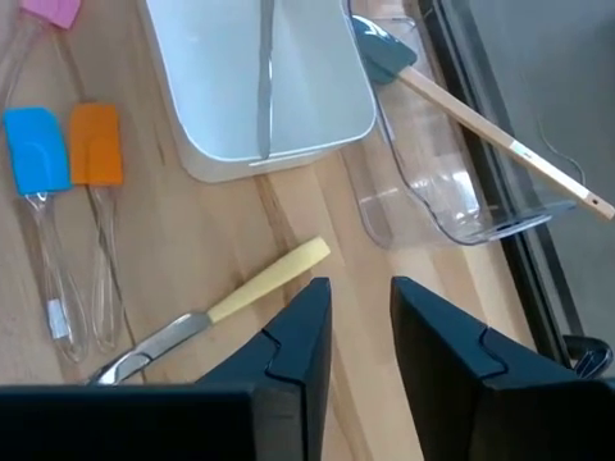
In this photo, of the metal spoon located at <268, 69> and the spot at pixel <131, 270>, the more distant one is the metal spoon located at <268, 69>.
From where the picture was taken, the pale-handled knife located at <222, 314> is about 31.4 cm away.
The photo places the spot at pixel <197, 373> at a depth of 30.6 cm.
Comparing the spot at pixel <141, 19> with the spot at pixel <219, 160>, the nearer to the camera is the spot at pixel <219, 160>.
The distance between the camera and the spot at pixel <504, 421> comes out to 5.4 cm.
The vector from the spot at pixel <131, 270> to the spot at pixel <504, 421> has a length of 28.9 cm.
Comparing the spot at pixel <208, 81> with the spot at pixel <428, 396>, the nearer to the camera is the spot at pixel <428, 396>.
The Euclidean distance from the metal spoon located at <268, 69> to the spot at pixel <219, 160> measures 14.8 cm.
